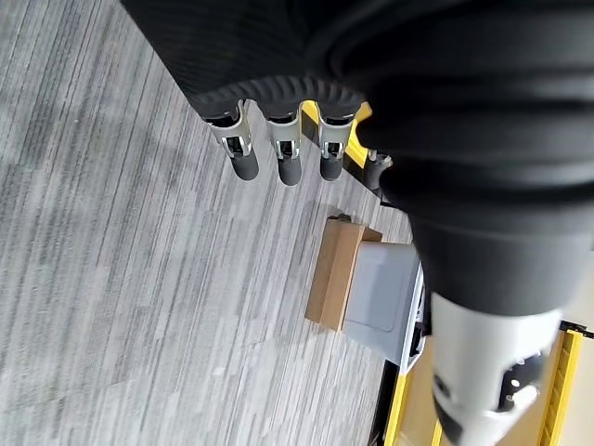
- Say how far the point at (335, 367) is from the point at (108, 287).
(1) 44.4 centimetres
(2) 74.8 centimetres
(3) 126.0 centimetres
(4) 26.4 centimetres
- 3
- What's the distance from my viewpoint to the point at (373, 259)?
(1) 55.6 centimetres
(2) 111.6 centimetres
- 2
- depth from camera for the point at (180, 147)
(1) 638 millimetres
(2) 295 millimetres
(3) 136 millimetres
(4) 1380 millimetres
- 1
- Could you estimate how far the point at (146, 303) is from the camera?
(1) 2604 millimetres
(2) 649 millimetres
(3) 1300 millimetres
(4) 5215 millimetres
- 2
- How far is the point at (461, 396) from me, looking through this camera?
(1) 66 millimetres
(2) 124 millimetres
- 1
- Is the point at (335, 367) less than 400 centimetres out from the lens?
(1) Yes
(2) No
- 1
